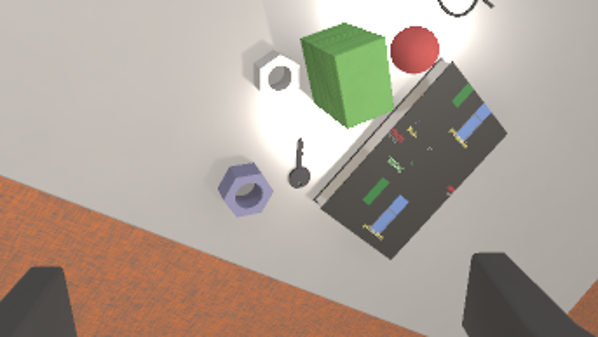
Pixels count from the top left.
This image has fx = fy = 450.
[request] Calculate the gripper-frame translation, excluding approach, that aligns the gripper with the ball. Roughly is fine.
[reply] 12 centimetres right, then 1 centimetre up
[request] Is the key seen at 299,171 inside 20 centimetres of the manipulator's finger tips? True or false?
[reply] false
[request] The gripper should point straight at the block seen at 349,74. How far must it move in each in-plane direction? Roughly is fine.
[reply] 6 centimetres right, then 0 centimetres up
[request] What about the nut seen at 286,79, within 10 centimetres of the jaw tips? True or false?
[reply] false
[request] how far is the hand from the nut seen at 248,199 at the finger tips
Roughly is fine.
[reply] roughly 29 centimetres
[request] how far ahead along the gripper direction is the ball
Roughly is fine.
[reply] roughly 27 centimetres
